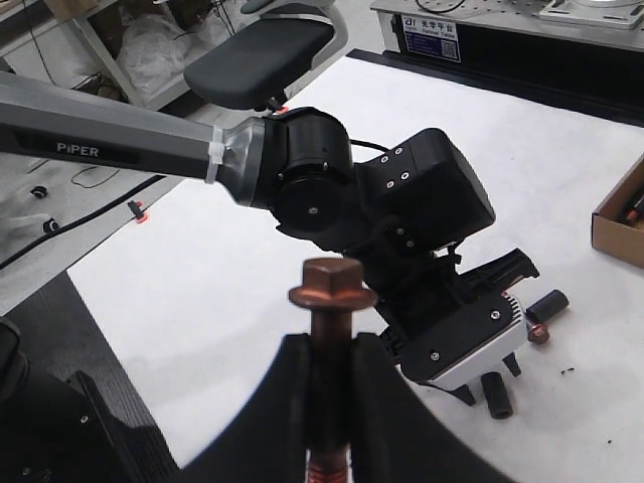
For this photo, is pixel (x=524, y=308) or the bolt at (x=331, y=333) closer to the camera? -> the bolt at (x=331, y=333)
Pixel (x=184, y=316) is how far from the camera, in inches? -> 23.6 in
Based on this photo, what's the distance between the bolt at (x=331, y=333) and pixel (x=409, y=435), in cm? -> 3.1 cm
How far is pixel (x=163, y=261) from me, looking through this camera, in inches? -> 26.9 in
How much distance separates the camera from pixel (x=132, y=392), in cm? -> 55.1 cm
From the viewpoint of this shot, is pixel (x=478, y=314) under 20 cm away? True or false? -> false
